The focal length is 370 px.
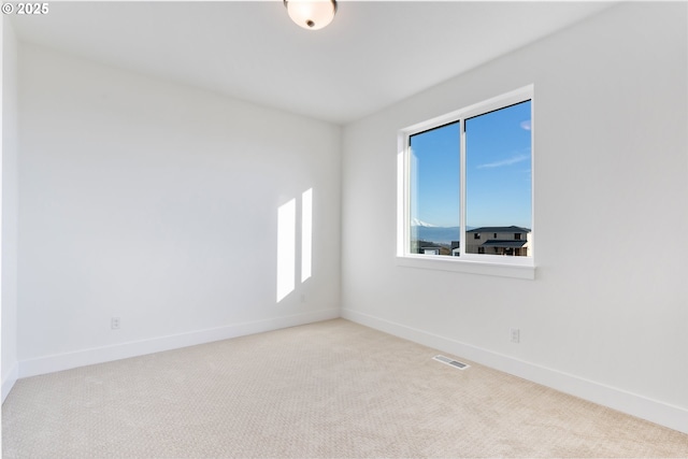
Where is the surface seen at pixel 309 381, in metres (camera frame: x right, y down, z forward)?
(-0.27, 1.15, 2.79)

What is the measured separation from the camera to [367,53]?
9.70ft

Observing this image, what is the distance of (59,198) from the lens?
9.81ft

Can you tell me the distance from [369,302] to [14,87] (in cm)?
374

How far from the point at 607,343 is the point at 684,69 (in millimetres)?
1737

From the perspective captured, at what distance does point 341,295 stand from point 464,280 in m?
1.93

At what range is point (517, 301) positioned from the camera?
2914 millimetres

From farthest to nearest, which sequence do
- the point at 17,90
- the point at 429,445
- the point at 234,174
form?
the point at 234,174, the point at 17,90, the point at 429,445

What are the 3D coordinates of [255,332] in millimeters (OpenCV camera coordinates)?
(-974, 1133, 4023)

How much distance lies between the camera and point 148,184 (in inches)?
134

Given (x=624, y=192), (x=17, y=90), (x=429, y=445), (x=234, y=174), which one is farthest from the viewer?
(x=234, y=174)

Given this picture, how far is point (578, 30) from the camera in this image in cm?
257

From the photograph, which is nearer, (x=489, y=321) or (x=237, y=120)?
(x=489, y=321)

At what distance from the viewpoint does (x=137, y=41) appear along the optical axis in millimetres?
2830

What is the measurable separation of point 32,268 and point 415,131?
12.2ft

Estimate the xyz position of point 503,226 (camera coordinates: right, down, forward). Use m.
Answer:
(1.39, -0.03, 3.19)

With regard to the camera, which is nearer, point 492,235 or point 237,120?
point 492,235

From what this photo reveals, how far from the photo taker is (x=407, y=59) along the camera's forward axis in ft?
9.99

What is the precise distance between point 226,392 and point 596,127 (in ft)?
10.3

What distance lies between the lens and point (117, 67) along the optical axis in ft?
10.6

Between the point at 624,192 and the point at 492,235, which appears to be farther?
the point at 492,235

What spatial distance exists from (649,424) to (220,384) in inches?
110

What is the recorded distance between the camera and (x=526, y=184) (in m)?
3.03
